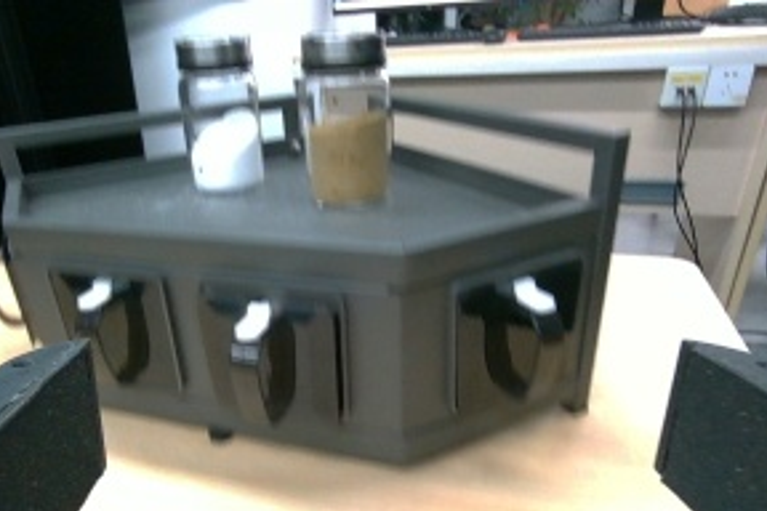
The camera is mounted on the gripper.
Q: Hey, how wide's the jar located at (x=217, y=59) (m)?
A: 0.059 metres
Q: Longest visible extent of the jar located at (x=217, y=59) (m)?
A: 0.112 metres
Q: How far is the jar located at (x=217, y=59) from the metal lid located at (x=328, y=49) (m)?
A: 0.103 metres
